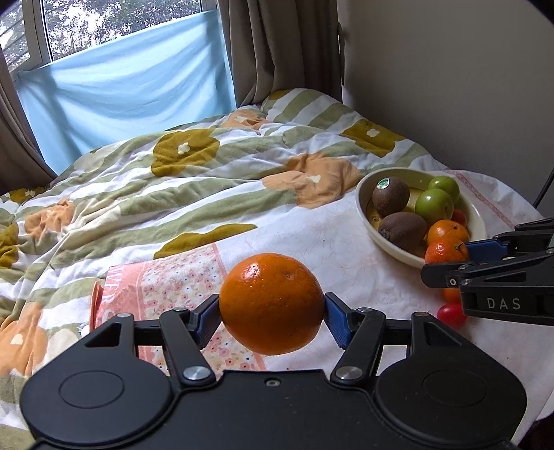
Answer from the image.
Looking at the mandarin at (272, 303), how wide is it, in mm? 55 mm
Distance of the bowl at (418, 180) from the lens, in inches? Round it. 14 in
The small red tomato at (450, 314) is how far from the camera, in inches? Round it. 8 in
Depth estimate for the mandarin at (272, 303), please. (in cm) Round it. 12 cm
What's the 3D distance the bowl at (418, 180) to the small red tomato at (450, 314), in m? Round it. 0.24 m
